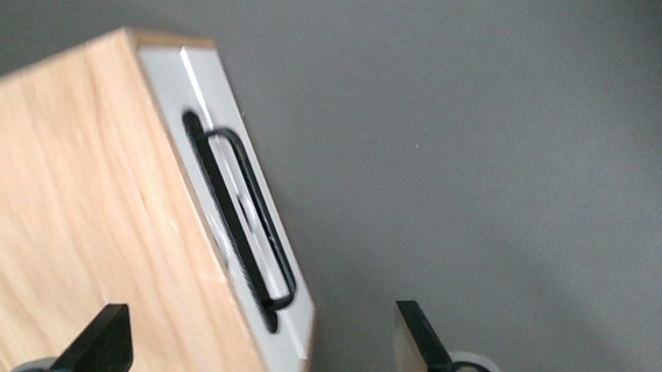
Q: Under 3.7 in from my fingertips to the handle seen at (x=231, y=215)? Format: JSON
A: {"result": false}
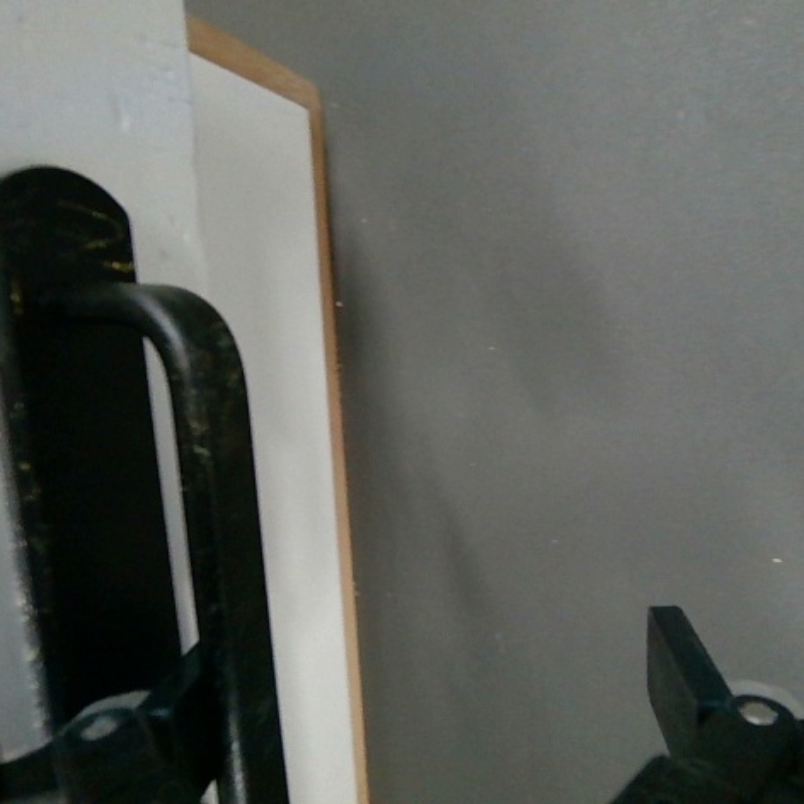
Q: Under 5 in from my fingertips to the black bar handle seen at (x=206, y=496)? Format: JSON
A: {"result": true}
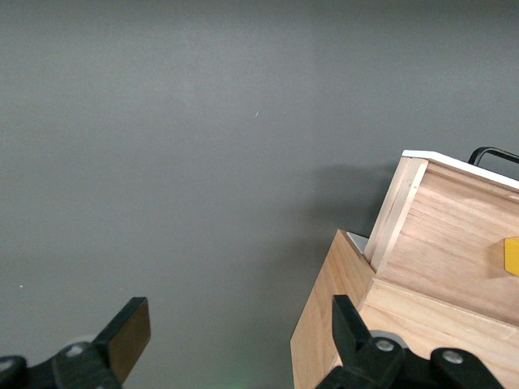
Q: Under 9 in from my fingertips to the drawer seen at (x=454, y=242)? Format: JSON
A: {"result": false}
